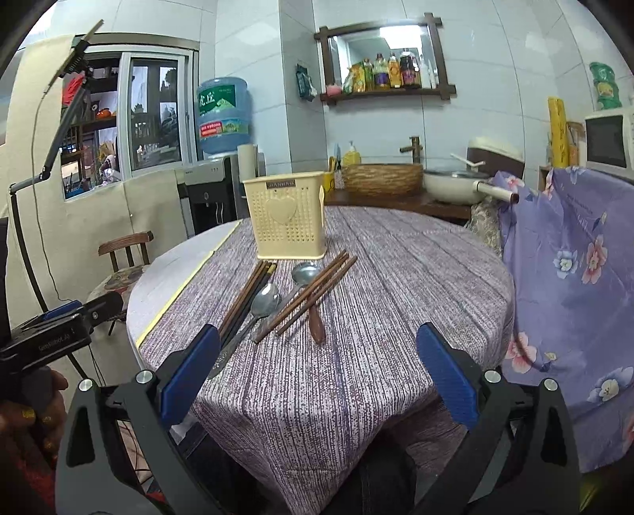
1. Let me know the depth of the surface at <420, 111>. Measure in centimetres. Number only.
105.0
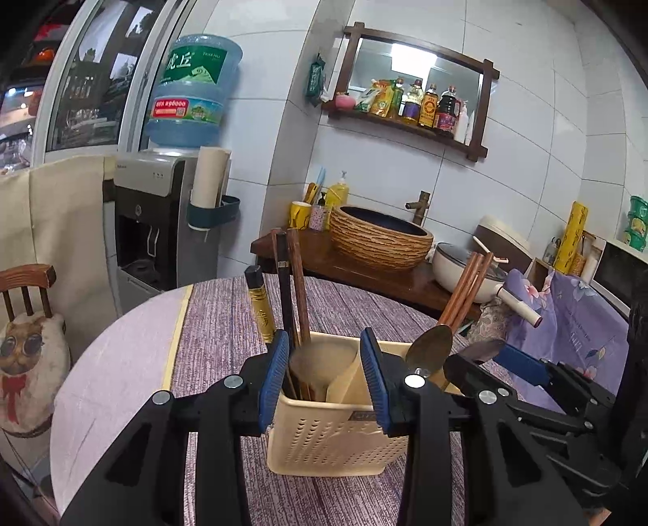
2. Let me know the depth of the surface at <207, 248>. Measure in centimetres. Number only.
80.4
